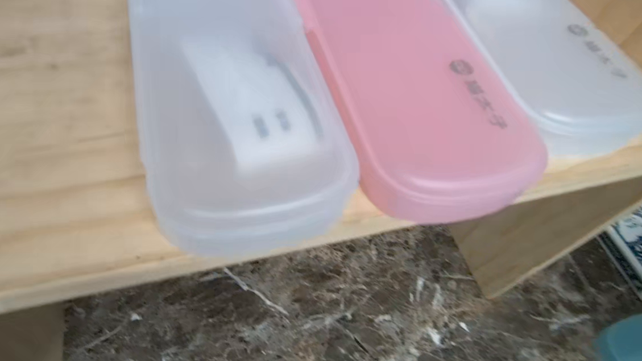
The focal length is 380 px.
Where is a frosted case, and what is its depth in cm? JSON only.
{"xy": [231, 90], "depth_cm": 14.5}
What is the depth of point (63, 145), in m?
0.149
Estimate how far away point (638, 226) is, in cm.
40.1
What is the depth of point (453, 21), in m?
0.188
